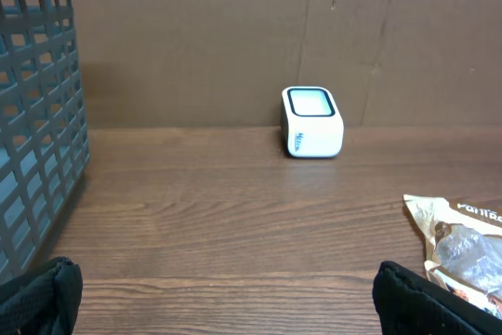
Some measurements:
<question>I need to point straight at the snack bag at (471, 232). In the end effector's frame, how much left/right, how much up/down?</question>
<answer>244 millimetres right, 114 millimetres down</answer>
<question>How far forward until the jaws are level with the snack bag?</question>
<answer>166 millimetres</answer>
